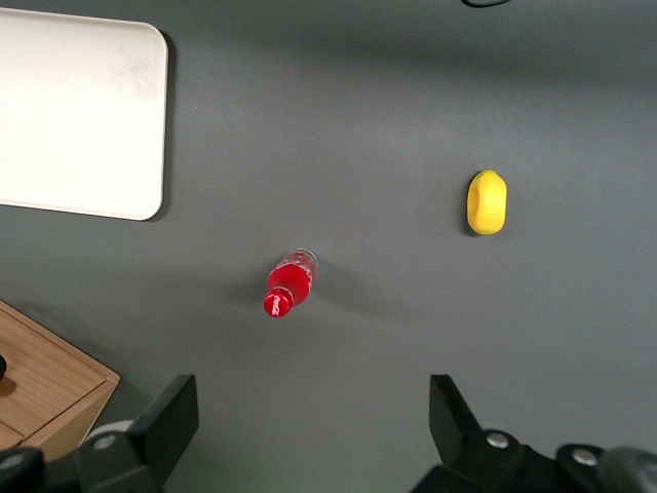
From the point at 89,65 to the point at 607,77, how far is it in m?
0.712

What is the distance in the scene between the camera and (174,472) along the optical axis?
0.654 metres

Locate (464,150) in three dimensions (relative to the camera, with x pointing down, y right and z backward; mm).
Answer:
(-134, 183, -550)

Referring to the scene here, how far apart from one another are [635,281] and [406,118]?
410 millimetres

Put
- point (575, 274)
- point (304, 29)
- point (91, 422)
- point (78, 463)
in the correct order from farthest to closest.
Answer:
point (91, 422) > point (575, 274) > point (304, 29) > point (78, 463)

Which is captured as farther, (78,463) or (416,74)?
(416,74)

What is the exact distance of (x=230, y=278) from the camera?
594mm

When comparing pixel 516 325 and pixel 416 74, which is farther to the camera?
pixel 516 325

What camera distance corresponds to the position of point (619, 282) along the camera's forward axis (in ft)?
1.873

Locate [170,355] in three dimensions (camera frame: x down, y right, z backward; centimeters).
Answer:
(17.2, -25.5, -61.9)

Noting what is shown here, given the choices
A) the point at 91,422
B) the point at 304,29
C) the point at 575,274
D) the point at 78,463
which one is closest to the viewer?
the point at 78,463

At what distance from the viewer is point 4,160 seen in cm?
57.8

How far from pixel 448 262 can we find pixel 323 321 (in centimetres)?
20.4

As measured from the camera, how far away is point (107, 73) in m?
0.551

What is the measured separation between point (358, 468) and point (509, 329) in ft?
1.080

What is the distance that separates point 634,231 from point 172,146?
67.1 cm

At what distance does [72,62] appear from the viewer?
1.806 ft

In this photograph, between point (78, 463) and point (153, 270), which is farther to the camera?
point (153, 270)

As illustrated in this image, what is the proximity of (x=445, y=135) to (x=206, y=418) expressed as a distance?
0.569 m

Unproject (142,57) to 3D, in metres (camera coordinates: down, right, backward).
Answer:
(-0.264, -0.266, -0.545)

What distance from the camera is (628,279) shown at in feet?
1.869

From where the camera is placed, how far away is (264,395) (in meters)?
0.623

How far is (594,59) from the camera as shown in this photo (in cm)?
52.4
